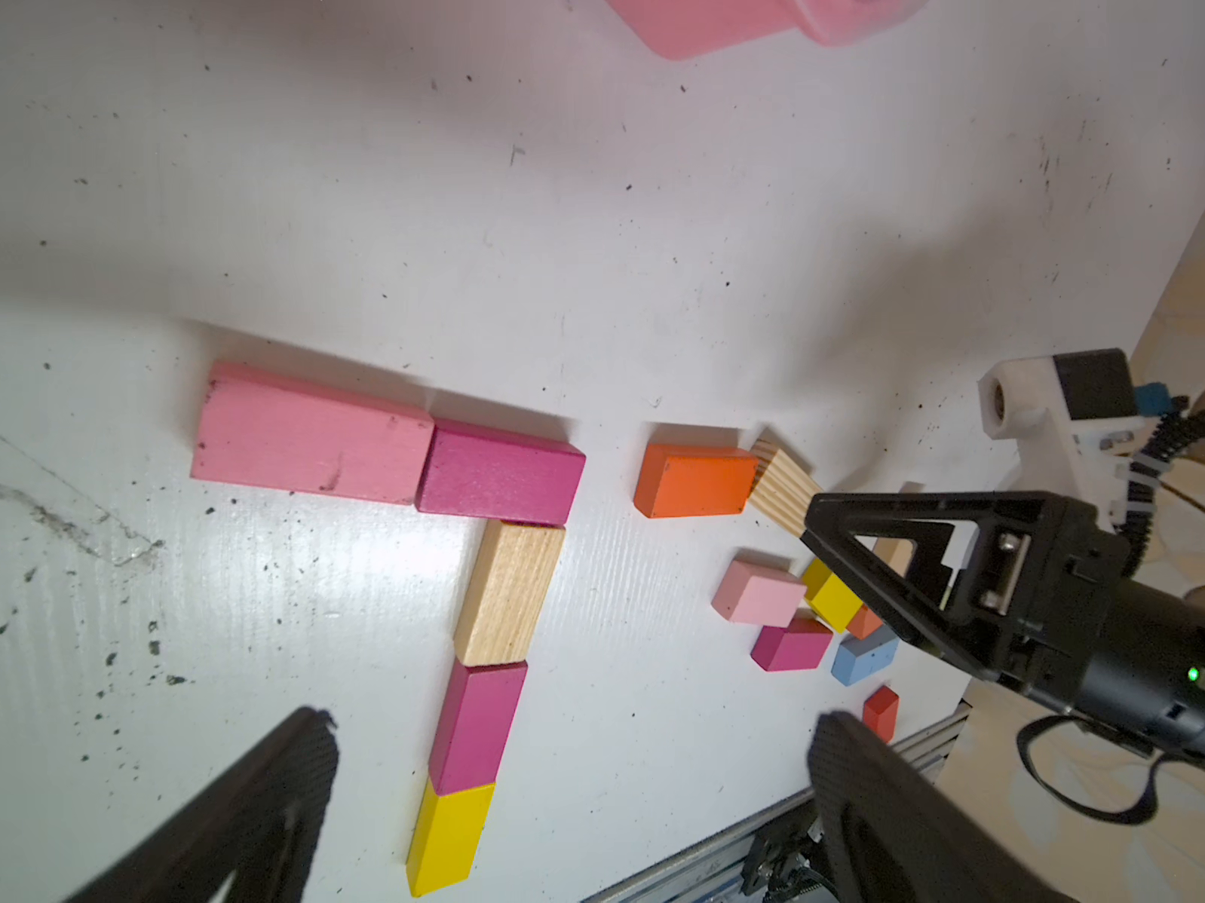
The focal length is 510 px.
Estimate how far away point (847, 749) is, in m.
0.084
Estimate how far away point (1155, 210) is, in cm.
41.1
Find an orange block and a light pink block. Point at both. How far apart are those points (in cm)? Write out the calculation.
Orange block: pixel (691, 480), depth ≈ 23.0 cm
Light pink block: pixel (756, 596), depth ≈ 28.8 cm
Difference across the image ≈ 8.2 cm
Depth difference = 28.8 − 23.0 = 5.8 cm
Total distance = √(difference across the image² + depth difference²) = √(8.2² + 5.8²) = 10.0 cm
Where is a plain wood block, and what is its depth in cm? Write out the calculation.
Position in the image: (520, 549)
Opposite edges: (485, 665), (527, 525)
Span in pixels = √((527 − 485)² + (665 − 525)²) = 146 px
True span ≈ 5.9 cm
Distance from the camera = focal length × true span ÷ span in pixels = 510 × 5.9 ÷ 146 = 20.6 cm
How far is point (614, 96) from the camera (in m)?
0.169
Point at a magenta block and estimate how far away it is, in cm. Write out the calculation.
Position in the image: (495, 474)
Opposite edges: (493, 519), (510, 431)
Span in pixels = √((510 − 493)² + (519 − 431)²) = 90 px
True span ≈ 3.1 cm
Distance from the camera = focal length × true span ÷ span in pixels = 510 × 3.1 ÷ 90 = 17.6 cm
